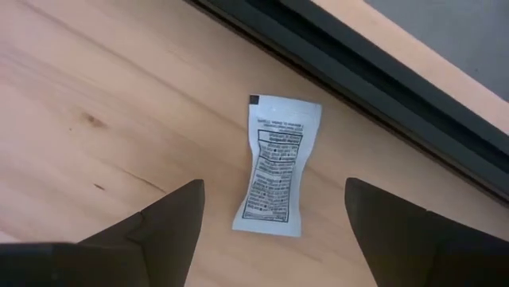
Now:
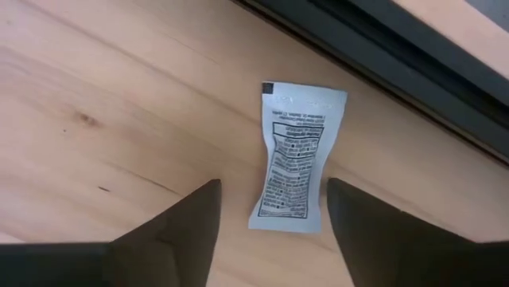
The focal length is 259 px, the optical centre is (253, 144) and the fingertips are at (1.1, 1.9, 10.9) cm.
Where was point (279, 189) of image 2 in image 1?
[262, 192]
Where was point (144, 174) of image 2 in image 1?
[138, 174]
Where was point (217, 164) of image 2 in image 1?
[207, 167]
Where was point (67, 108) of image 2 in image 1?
[76, 109]
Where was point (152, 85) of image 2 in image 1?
[152, 92]
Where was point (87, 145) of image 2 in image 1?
[89, 144]
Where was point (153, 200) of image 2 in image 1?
[144, 199]
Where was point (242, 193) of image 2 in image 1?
[228, 195]
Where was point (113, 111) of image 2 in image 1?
[117, 114]
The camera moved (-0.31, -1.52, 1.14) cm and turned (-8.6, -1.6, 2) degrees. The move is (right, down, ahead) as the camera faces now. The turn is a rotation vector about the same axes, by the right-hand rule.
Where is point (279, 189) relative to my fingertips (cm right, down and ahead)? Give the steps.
Same point in image 1: (262, 192)
Lens distortion: small
Without the rotation = (262, 192) rotated by (8.6, 1.6, -2) degrees = (270, 152)
Shift in y = 152 - 189 = -37 px
Pixels from centre = 152 - 144 = 8 px
Depth = (focal length * move down - pixels from centre * move ahead) / shift = (259 * (-1.52) - 8 * 1.14) / (-37) = (-393.68 - 9.12) / (-37) = -402.8 / (-37) = 10.9 cm
Right of the camera = (x - centre x) * depth / focal length = (279 - 253) * 10.9 / 259 = 1.1 cm
Down from the camera = (y - centre y) * depth / focal length = (189 - 144) * 10.9 / 259 = 1.9 cm
From the fingertips = (right, down, depth) - fingertips = (1.1, 1.9, 10.9) - (1.1, 1.9, 10.9) = (0.0, 0.0, 0.0) cm
Would the fingertips close on that exact spot? yes
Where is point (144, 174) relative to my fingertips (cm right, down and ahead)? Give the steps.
Same point in image 1: (138, 174)
Lens distortion: small
Without the rotation = (138, 174) rotated by (8.6, 1.6, -2) degrees = (148, 139)
Shift in y = 139 - 174 = -35 px
Pixels from centre = 139 - 144 = -5 px
Depth = (focal length * move down - pixels from centre * move ahead) / shift = (259 * (-1.52) - (-5) * 1.14) / (-35) = (-393.68 - (-5.7)) / (-35) = -387.98 / (-35) = 11.1 cm
Right of the camera = (x - centre x) * depth / focal length = (144 - 253) * 11.1 / 259 = -4.7 cm
Down from the camera = (y - centre y) * depth / focal length = (174 - 144) * 11.1 / 259 = 1.3 cm
From the fingertips = (right, down, depth) - fingertips = (-4.7, 1.3, 11.1) - (1.1, 1.9, 10.9) = (-5.8, -0.6, 0.2) cm
Would the fingertips close on that exact spot? no
